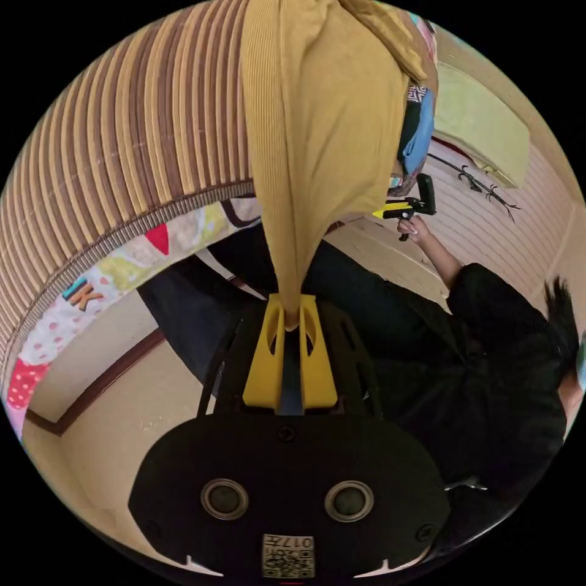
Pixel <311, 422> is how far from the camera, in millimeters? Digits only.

49

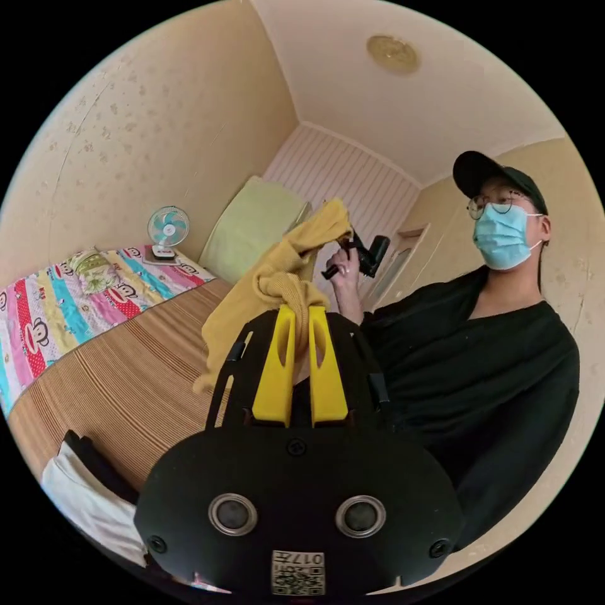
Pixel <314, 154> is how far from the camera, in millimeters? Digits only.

2021

